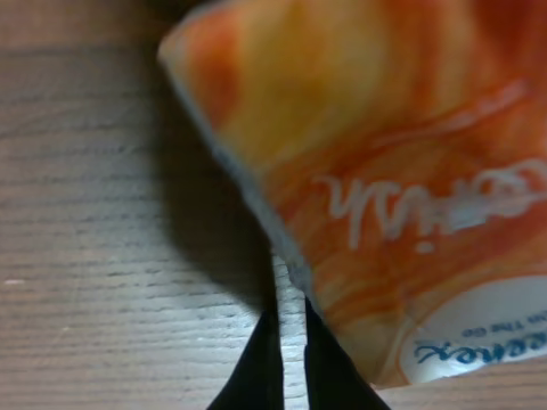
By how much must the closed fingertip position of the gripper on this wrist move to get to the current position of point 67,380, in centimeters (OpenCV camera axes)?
(-6.0, 1.6, 1.1)

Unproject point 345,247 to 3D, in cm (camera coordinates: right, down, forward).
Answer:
(1.4, 0.8, 7.1)

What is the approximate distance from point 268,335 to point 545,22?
77 millimetres

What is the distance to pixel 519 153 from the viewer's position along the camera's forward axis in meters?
0.065

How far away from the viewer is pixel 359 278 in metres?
0.072

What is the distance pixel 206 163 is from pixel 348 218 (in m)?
0.031

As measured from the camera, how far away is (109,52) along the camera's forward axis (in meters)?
0.068

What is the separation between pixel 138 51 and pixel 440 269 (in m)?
0.070

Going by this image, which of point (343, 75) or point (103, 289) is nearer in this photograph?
point (343, 75)

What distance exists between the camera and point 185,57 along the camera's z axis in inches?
2.54

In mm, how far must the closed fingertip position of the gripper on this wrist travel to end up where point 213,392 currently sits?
31

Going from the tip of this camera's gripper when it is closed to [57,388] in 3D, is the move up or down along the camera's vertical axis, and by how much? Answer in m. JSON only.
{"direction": "down", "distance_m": 0.019}

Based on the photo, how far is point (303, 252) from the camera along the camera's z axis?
2.86 inches

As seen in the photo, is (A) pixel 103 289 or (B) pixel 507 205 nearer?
(B) pixel 507 205

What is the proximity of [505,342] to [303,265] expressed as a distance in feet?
0.147

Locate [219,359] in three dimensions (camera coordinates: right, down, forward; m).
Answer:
(-0.015, 0.043, 0.102)

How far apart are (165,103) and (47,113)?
2.4cm

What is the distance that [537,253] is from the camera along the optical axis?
69mm

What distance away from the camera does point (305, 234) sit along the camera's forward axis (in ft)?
0.234

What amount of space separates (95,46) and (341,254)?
60mm

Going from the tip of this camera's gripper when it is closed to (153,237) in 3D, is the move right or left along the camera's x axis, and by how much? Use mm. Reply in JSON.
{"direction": "left", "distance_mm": 29}

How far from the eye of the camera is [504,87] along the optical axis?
6.3cm

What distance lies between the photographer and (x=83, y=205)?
0.082 m

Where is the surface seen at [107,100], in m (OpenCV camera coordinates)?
(-0.032, -0.020, 0.072)

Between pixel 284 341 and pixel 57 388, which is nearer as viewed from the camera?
pixel 284 341
